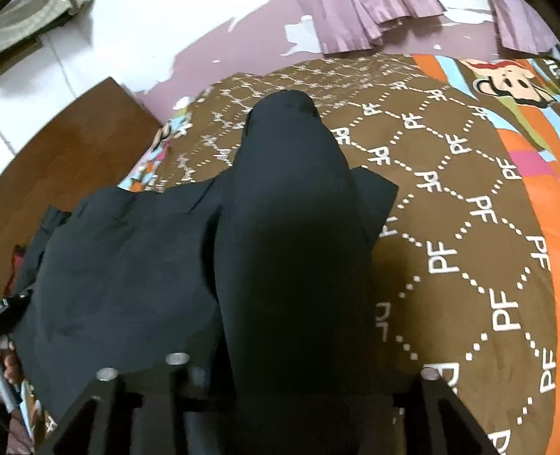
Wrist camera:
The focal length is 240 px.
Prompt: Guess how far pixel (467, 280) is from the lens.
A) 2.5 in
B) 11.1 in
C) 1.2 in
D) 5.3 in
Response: D)

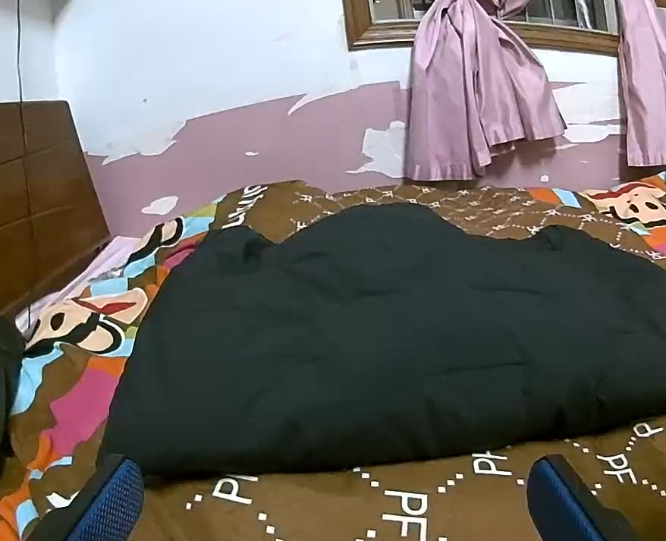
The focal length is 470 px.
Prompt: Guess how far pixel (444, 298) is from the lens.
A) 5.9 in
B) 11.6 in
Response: B)

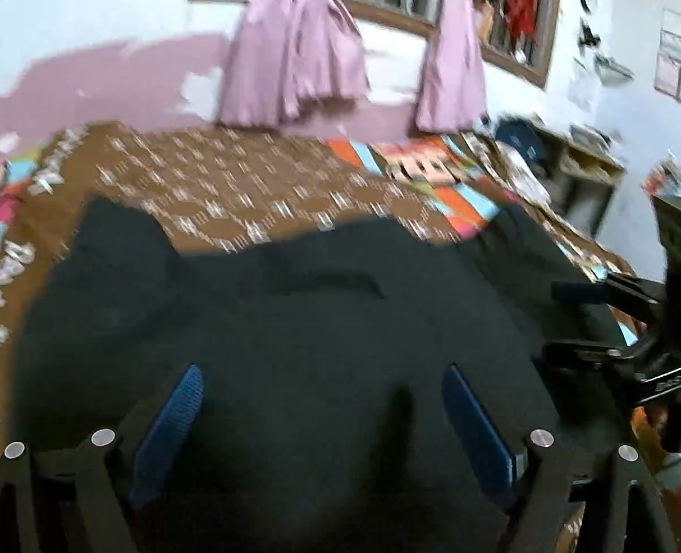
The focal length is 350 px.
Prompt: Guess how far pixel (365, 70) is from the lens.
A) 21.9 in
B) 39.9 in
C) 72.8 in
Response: B)

